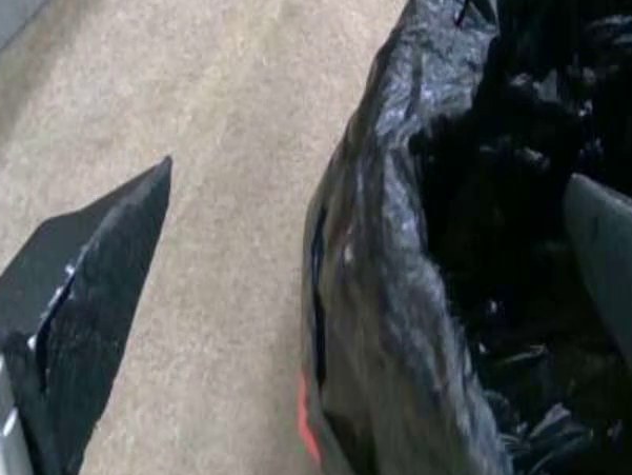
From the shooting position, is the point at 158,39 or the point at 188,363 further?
the point at 158,39

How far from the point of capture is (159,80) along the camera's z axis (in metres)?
0.49

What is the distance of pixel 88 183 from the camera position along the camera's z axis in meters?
0.44

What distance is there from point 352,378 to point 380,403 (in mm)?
16

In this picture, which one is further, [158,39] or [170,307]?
[158,39]

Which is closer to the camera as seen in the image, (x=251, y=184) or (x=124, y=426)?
(x=124, y=426)

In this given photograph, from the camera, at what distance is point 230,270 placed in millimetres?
436

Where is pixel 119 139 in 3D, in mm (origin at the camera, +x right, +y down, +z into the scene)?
(-175, -66, 462)

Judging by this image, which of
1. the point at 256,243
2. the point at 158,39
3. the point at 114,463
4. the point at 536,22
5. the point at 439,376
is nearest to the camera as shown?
the point at 439,376

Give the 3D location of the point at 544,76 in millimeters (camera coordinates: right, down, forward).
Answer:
(117, -61, 255)

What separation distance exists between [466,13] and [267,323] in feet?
0.89

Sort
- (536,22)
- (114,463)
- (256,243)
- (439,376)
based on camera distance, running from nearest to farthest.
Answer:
(439,376), (536,22), (114,463), (256,243)

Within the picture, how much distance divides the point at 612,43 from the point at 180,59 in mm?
389

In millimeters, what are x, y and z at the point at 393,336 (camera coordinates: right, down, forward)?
(24, 22, 156)

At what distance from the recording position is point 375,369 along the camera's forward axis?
0.17 meters

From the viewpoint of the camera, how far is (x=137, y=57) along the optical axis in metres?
0.50

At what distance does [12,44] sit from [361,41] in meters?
0.34

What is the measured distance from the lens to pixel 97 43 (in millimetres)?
495

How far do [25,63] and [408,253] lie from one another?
44.8cm

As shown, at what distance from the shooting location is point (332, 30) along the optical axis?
1.830 feet

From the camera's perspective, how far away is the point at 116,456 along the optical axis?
0.37m

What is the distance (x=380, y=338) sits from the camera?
16.1 centimetres

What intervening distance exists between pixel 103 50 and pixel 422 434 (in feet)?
1.49
